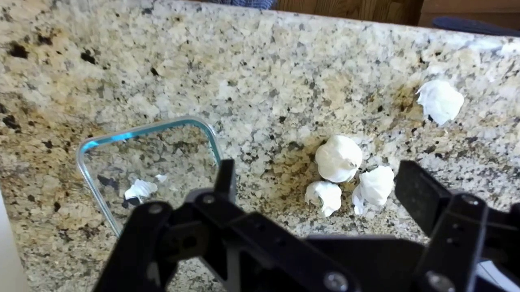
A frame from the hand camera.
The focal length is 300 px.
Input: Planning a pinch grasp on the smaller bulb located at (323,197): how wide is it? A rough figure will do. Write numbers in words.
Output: fifty-three millimetres
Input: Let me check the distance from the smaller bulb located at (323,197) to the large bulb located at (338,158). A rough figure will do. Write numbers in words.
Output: sixty-one millimetres
